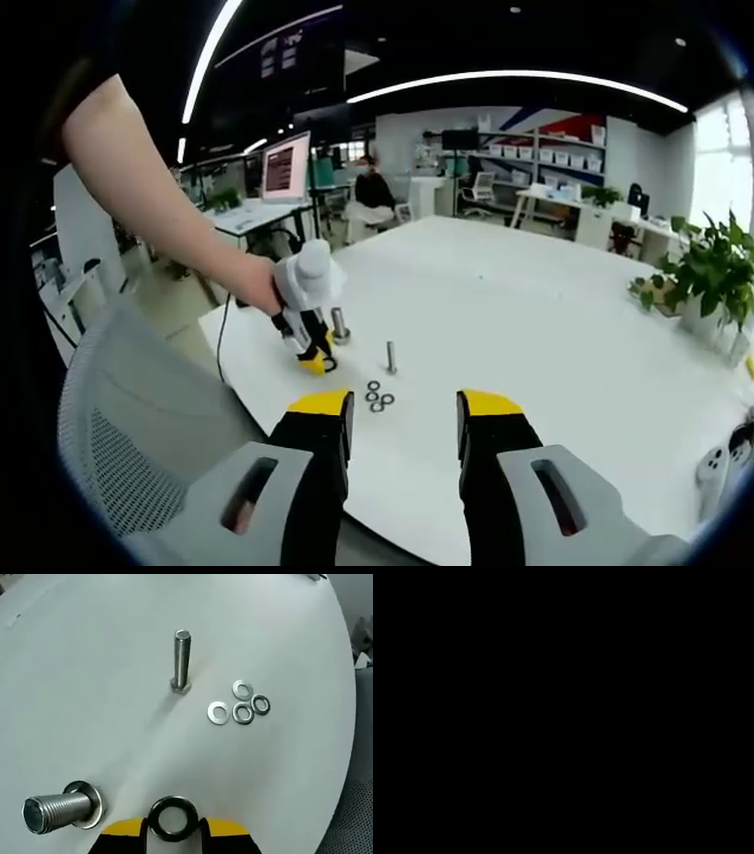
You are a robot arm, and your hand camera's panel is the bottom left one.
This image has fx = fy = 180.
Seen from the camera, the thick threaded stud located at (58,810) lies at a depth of 0.065 m.
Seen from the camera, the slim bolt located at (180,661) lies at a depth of 0.113 m.
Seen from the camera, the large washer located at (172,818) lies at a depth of 0.115 m.
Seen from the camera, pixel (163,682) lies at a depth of 0.153 m.
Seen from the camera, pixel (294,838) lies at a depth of 0.113 m.
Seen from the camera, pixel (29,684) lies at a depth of 0.147 m.
